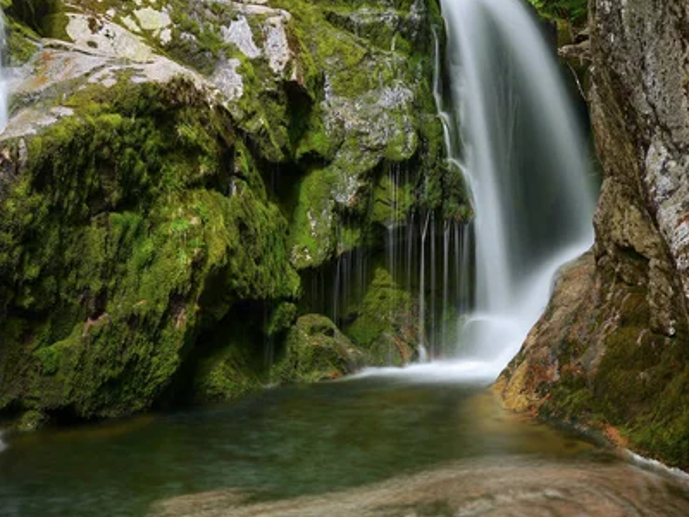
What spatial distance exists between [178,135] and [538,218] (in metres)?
8.61

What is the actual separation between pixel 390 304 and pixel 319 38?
16.7ft

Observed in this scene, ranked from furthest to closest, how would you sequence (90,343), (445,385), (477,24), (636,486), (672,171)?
(477,24), (445,385), (90,343), (636,486), (672,171)

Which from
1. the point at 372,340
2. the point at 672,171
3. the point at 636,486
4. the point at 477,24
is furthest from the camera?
the point at 477,24

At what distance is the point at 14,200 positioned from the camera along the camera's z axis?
817 centimetres

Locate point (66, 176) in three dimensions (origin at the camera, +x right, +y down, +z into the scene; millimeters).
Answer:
(-3113, -918, 8712)

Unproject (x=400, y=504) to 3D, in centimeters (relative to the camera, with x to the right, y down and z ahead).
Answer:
(42, 187, 598)

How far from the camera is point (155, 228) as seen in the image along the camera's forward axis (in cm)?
970

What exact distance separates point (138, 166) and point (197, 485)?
14.7 ft

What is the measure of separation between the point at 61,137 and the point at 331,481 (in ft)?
15.9

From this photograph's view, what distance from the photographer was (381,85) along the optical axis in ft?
48.0

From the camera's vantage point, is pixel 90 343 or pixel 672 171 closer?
pixel 672 171

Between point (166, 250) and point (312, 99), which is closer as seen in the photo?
point (166, 250)

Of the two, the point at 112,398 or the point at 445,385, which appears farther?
the point at 445,385

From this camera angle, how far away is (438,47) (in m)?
15.9

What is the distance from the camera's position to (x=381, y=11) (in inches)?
618

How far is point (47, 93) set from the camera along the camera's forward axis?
9.63 m

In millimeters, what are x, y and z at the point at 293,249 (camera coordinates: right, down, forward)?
(-852, -154, 13178)

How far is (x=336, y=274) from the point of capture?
13.9m

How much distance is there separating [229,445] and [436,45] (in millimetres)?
10360

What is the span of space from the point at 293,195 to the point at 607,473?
822cm

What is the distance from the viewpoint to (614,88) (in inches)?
222

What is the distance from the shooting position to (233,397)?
10.6 meters
